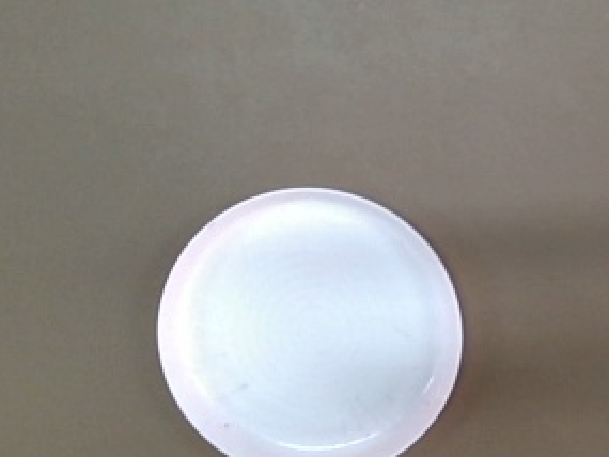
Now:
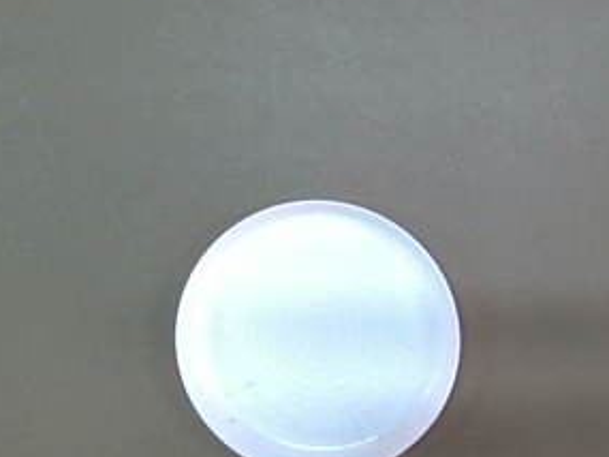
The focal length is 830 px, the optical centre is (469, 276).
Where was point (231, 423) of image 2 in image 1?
[226, 429]
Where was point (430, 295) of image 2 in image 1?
[426, 279]
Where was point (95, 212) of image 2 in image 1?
[59, 215]
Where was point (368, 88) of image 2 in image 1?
[343, 61]
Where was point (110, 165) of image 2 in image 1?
[70, 164]
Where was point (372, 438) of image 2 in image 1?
[376, 433]
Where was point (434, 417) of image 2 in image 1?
[439, 409]
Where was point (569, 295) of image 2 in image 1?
[573, 269]
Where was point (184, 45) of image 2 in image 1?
[139, 27]
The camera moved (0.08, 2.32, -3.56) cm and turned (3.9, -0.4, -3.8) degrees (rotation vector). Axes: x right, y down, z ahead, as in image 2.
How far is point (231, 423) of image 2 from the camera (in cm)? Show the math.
In image 1: (226, 429)
Lens distortion: small
Corrected for the turn = (226, 429) rotated by (-3.9, 0.4, 3.8) degrees = (217, 471)
Disparity in y = 471 − 423 = 48 px
Pixels from centre = 471 − 276 = 195 px
Depth = (focal length × move down − pixels from centre × move ahead) / disparity = (830 × 2.32 − 195 × (-3.56)) / 48 = (1925.6 − (-694.2)) / 48 = 2619.8 / 48 = 54.6 cm
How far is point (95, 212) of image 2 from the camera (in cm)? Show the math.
In image 1: (59, 215)
Lens distortion: small
Corrected for the turn = (59, 215) rotated by (-3.9, 0.4, 3.8) degrees = (71, 245)
Disparity in y = 245 − 212 = 33 px
Pixels from centre = 245 − 276 = -31 px
Depth = (focal length × move down − pixels from centre × move ahead) / disparity = (830 × 2.32 − (-31) × (-3.56)) / 33 = (1925.6 − 110.36) / 33 = 1815.24 / 33 = 55.0 cm
